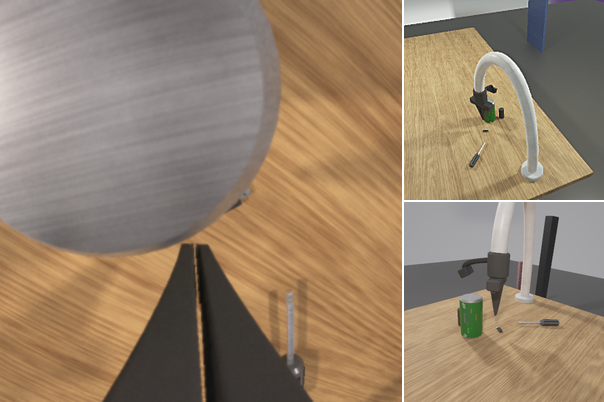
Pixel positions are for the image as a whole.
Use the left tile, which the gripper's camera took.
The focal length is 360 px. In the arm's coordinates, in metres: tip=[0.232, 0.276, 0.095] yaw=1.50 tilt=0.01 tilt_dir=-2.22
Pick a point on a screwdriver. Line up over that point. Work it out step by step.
Screwdriver: at (290, 360)
Where the gripper would land: (190, 181)
Offset right in the image ≈ 0.085 m
Offset up in the image ≈ -0.137 m
Image right, in the arm's axes = (cos(yaw), sin(yaw)) = (cos(1.50), sin(1.50)) = (0.071, 0.997)
Image up, in the arm's axes = (-sin(yaw), cos(yaw)) = (-0.997, 0.071)
Move = offset right × image right + offset up × image up = 0.085 × (0.071, 0.997) + (-0.137) × (-0.997, 0.071) = (0.143, 0.075) m
New position = tip + move = (0.232, 0.276) + (0.143, 0.075) = (0.375, 0.351) m
Length of the move = √(0.143² + 0.075²) = 0.161 m
Lined up already (within 0.02 m)? 0.161 ≥ 0.02, so no
